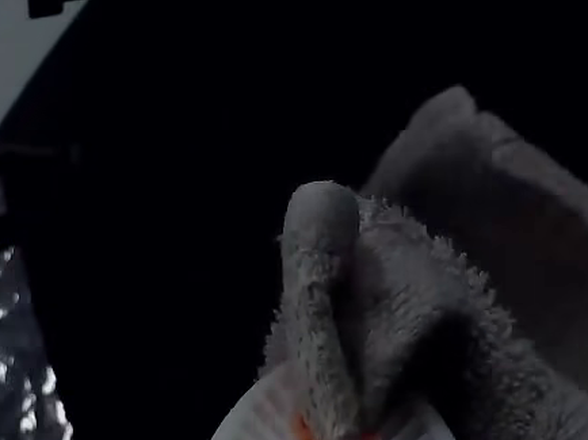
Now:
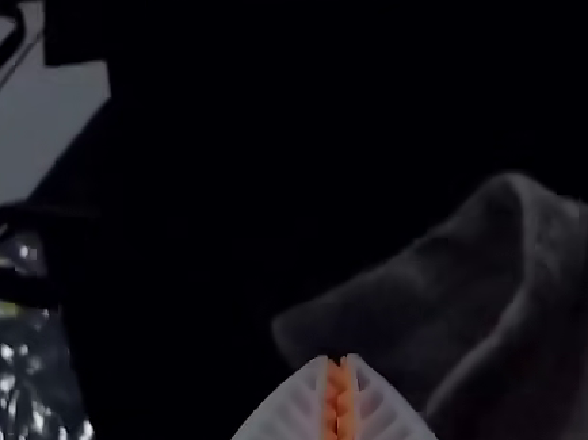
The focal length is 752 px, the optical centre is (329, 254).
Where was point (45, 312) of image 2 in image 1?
[6, 255]
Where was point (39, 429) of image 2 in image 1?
[3, 379]
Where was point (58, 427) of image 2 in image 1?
[21, 375]
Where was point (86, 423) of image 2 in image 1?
[48, 369]
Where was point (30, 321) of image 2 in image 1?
out of view
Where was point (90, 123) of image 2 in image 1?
[48, 62]
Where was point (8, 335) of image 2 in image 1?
out of view
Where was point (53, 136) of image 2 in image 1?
[14, 77]
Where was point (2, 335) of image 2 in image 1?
out of view
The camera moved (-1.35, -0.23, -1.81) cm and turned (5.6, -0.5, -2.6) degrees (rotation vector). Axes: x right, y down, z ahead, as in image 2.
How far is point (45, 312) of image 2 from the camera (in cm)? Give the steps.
Same point in image 1: (6, 255)
Lens distortion: too large to triangulate
Estimated depth ≈ 38.7 cm
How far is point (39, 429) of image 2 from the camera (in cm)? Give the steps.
Same point in image 1: (3, 379)
Lens distortion: too large to triangulate
Estimated depth ≈ 34.0 cm
